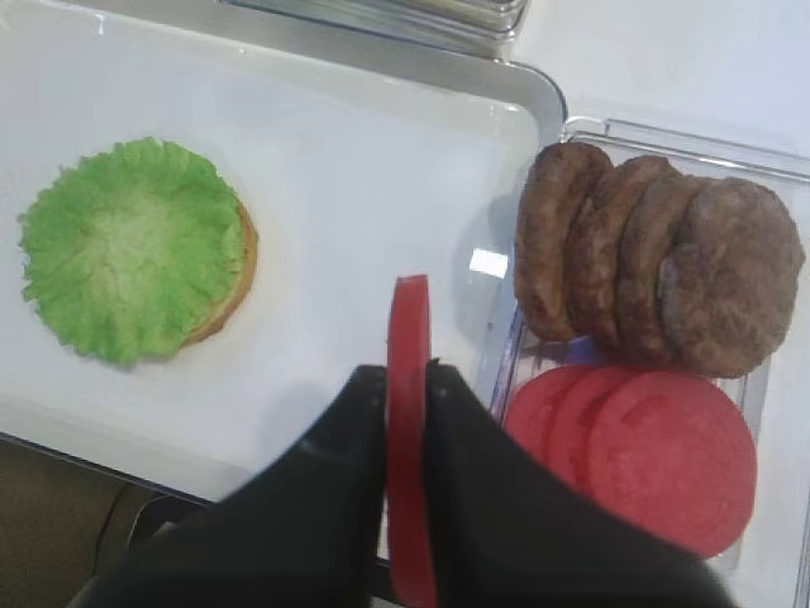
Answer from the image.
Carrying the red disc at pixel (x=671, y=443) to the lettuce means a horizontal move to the left in the frame.
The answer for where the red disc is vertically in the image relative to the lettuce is down.
